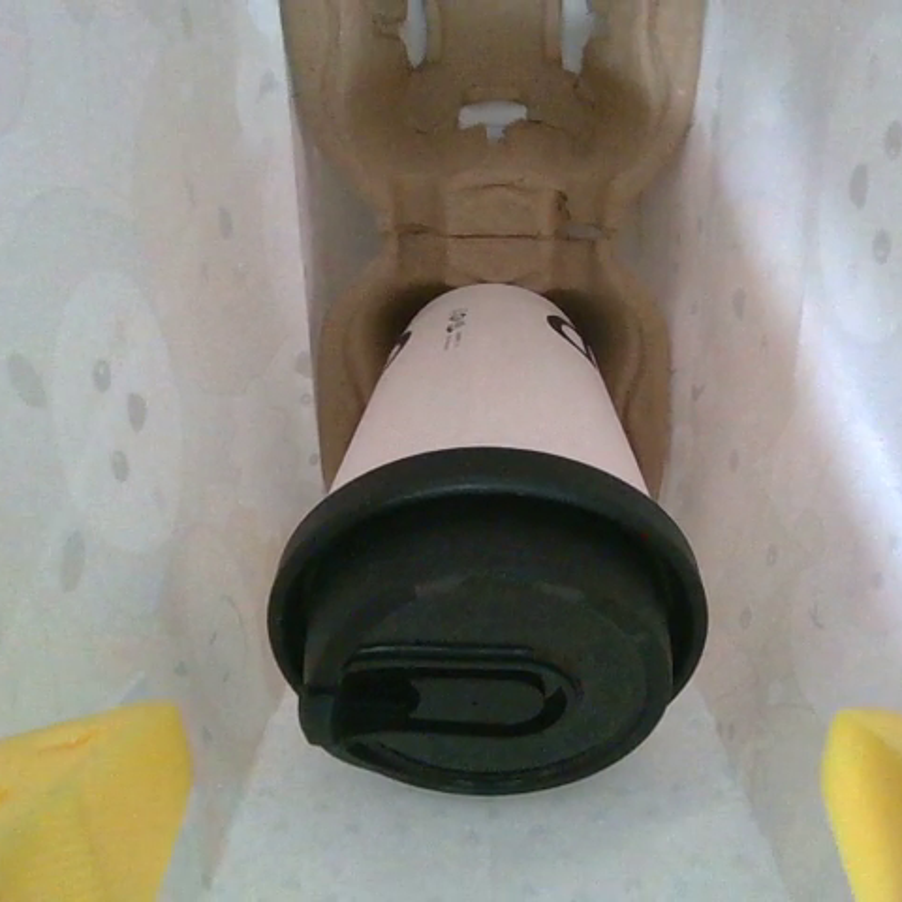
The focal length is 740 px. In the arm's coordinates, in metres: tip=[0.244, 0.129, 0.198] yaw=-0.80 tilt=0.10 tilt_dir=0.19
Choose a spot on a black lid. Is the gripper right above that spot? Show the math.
Black lid: at (465, 621)
Where the gripper would land: (495, 599)
Error right in the image: about -0.006 m
Error up in the image: about -0.006 m
Image right, in the arm's axes = (cos(yaw), sin(yaw)) = (cos(-0.80), sin(-0.80)) = (0.697, -0.717)
Image up, in the arm's axes = (-sin(yaw), cos(yaw)) = (0.717, 0.697)
Move = error right * image right + error up * image up = -0.006 * (0.697, -0.717) + (-0.006) * (0.717, 0.697) = (-0.008, 0.000) m
New position = tip + move = (0.244, 0.129) + (-0.008, 0.000) = (0.236, 0.129) m
Distance to move = sqrt((-0.008)^2 + 0.000^2) = 0.008 m
Lined up (within 0.02 m)? 0.008 < 0.02, so yes
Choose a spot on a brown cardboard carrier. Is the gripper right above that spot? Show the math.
Brown cardboard carrier: at (487, 177)
Where the gripper would land: (495, 599)
Error right in the image: about 0.003 m
Error up in the image: about 0.070 m
Image right, in the arm's axes = (cos(yaw), sin(yaw)) = (cos(-0.80), sin(-0.80)) = (0.697, -0.717)
Image up, in the arm's axes = (-sin(yaw), cos(yaw)) = (0.717, 0.697)
Move = error right * image right + error up * image up = 0.003 * (0.697, -0.717) + 0.070 * (0.717, 0.697) = (0.052, 0.047) m
New position = tip + move = (0.244, 0.129) + (0.052, 0.047) = (0.296, 0.176) m
Distance to move = sqrt(0.052^2 + 0.047^2) = 0.070 m
Lined up (within 0.02 m)? 0.070 >= 0.02, so no
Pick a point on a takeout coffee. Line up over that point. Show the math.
Takeout coffee: at (485, 393)
Where the gripper would land: (495, 599)
Error right in the image: about -0.001 m
Error up in the image: about 0.025 m
Image right, in the arm's axes = (cos(yaw), sin(yaw)) = (cos(-0.80), sin(-0.80)) = (0.697, -0.717)
Image up, in the arm's axes = (-sin(yaw), cos(yaw)) = (0.717, 0.697)
Move = error right * image right + error up * image up = -0.001 * (0.697, -0.717) + 0.025 * (0.717, 0.697) = (0.017, 0.018) m
New position = tip + move = (0.244, 0.129) + (0.017, 0.018) = (0.261, 0.147) m
Distance to move = sqrt(0.017^2 + 0.018^2) = 0.025 m
Already lined up (within 0.02 m)? 0.025 >= 0.02, so no
